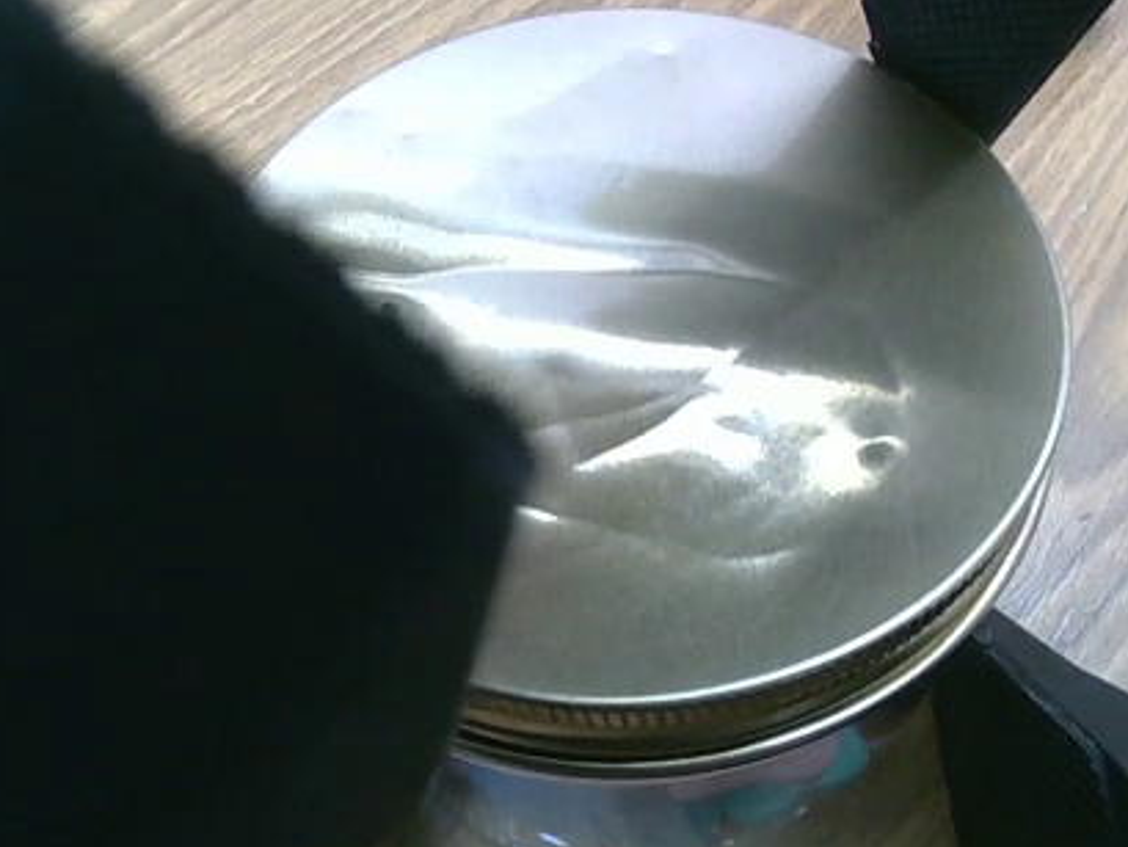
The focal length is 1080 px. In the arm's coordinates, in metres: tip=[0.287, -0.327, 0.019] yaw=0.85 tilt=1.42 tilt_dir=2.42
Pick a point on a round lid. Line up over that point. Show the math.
Round lid: pixel (754, 291)
Where the gripper would land: (650, 585)
Gap right in the image ~ 0.011 m
Gap up in the image ~ 0.001 m
Image right, in the arm's axes = (cos(yaw), sin(yaw)) = (cos(0.85), sin(0.85)) = (0.660, 0.751)
Image up, in the arm's axes = (-sin(yaw), cos(yaw)) = (-0.751, 0.660)
Move = gap right * image right + gap up * image up = 0.011 * (0.660, 0.751) + 0.001 * (-0.751, 0.660) = (0.007, 0.009) m
Goal = tip + move = (0.287, -0.327) + (0.007, 0.009) = (0.294, -0.318) m
Length of the move = sqrt(0.007**2 + 0.009**2) = 0.011 m
Lined up to begin with (within 0.02 m)? 0.011 < 0.02, so yes
